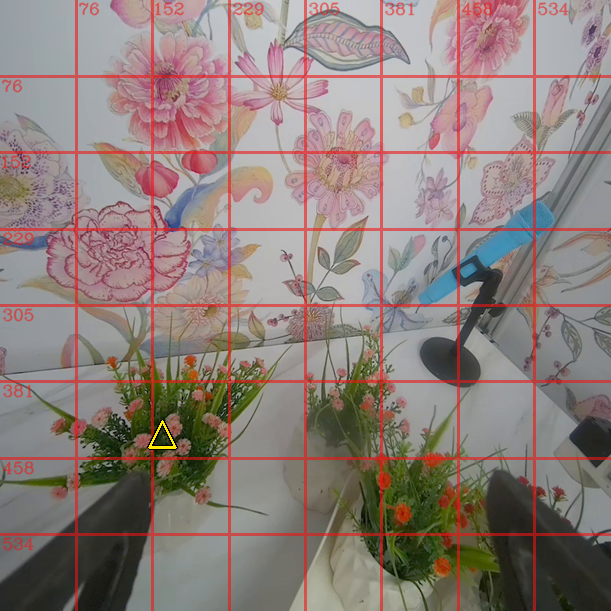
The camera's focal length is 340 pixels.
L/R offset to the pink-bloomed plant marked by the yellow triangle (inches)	4.5 left
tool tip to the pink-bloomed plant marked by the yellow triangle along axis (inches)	4.6
